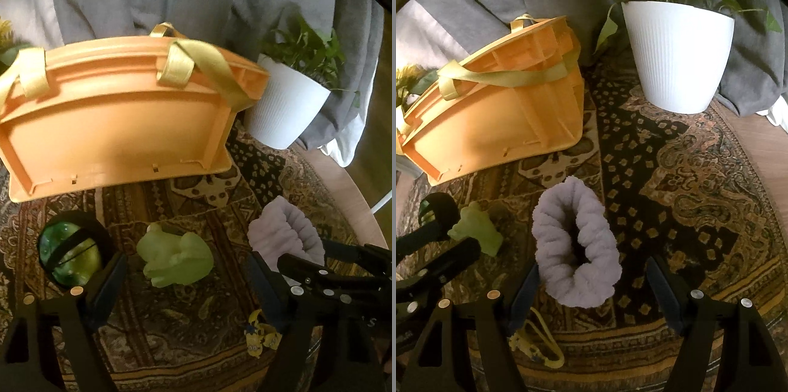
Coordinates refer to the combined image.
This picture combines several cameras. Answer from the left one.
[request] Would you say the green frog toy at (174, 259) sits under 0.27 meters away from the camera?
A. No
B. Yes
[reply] B.
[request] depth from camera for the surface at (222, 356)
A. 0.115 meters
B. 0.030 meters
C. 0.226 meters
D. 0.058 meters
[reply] A.
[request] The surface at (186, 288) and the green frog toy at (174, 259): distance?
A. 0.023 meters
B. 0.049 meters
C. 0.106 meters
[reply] B.
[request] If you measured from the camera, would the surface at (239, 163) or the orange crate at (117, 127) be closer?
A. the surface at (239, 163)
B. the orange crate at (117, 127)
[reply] B.
